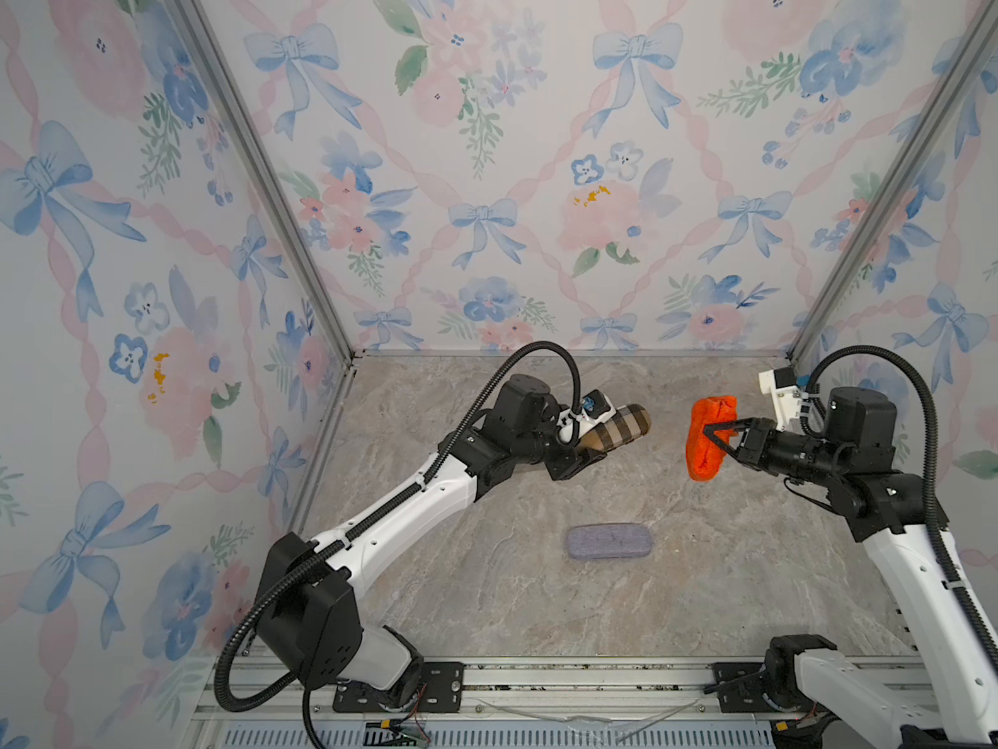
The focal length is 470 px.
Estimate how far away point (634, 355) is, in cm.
124.8
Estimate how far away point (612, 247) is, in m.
1.04
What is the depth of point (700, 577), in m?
0.88
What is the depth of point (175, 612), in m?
0.70
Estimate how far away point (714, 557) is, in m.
0.90
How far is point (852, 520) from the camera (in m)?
0.51
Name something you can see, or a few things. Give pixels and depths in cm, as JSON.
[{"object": "purple fabric eyeglass case", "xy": [583, 541], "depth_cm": 88.5}, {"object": "aluminium base rail", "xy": [658, 707], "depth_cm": 74.7}]
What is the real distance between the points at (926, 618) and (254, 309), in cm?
107.9
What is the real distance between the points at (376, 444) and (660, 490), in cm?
63.3
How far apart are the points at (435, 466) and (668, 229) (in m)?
0.76
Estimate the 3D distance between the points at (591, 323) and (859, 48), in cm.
69.6
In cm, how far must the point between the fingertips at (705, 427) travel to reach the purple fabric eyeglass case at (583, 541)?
33.4
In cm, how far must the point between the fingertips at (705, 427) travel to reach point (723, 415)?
3.3
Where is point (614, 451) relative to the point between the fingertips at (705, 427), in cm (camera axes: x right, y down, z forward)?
-12.7, 4.1, 6.2
